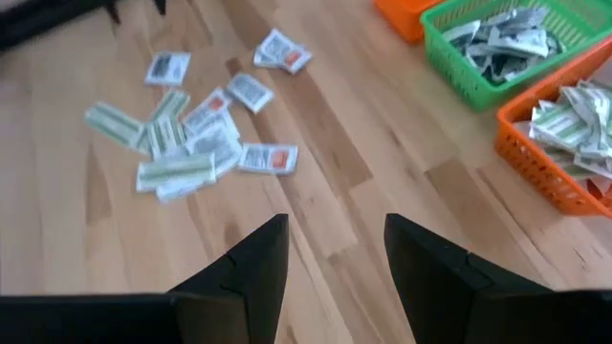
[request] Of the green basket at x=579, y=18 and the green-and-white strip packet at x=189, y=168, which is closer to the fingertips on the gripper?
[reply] The green-and-white strip packet.
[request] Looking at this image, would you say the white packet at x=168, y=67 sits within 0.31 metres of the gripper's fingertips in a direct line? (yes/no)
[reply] No.
